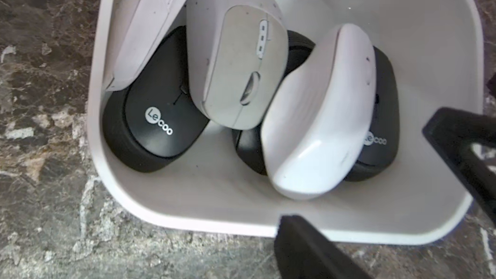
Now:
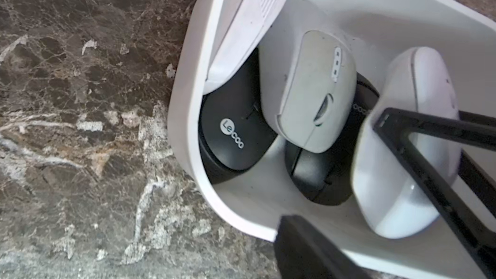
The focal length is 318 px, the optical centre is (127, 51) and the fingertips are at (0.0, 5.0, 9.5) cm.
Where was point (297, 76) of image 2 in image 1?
[220, 58]
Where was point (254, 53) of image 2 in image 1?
[176, 37]
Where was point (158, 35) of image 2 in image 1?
[81, 28]
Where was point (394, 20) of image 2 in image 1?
out of view
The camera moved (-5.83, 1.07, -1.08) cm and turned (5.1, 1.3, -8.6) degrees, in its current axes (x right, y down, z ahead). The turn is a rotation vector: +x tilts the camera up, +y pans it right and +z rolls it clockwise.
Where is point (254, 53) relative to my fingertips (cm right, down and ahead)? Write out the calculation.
Same point in image 1: (176, 37)
Lens distortion: small
Without the rotation = (176, 37) rotated by (-5.1, -1.3, 8.6) degrees = (168, 72)
Disparity in x = 168 - 254 = -86 px
Pixels from centre = 168 - 127 = 41 px
Depth = (focal length · move right - pixels from centre · move ahead) / disparity = (318 · (-5.83) - 41 · (-1.08)) / (-86) = (-1853.94 - (-44.28)) / (-86) = -1809.66 / (-86) = 21.0 cm
Right of the camera = (x - centre x) · depth / focal length = (254 - 127) · 21.0 / 318 = 8.4 cm
Down from the camera = (y - centre y) · depth / focal length = (53 - 51) · 21.0 / 318 = 0.1 cm
From the fingertips = (right, down, depth) - fingertips = (8.4, 0.1, 21.0) - (0.0, 5.0, 9.5) = (8.4, -4.9, 11.5) cm
Between the fingers? no
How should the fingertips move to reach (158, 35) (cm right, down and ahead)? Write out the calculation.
Same point in image 1: (81, 28)
Lens distortion: small
Without the rotation = (81, 28) rotated by (-5.1, -1.3, 8.6) degrees = (76, 49)
Disparity in x = 76 - 158 = -82 px
Pixels from centre = 76 - 127 = -51 px
Depth = (focal length · move right - pixels from centre · move ahead) / disparity = (318 · (-5.83) - (-51) · (-1.08)) / (-82) = (-1853.94 - 55.08) / (-82) = -1909.02 / (-82) = 23.3 cm
Right of the camera = (x - centre x) · depth / focal length = (158 - 127) · 23.3 / 318 = 2.3 cm
Down from the camera = (y - centre y) · depth / focal length = (35 - 51) · 23.3 / 318 = -1.2 cm
From the fingertips = (right, down, depth) - fingertips = (2.3, -1.2, 23.3) - (0.0, 5.0, 9.5) = (2.3, -6.2, 13.8) cm
Between the fingers? no
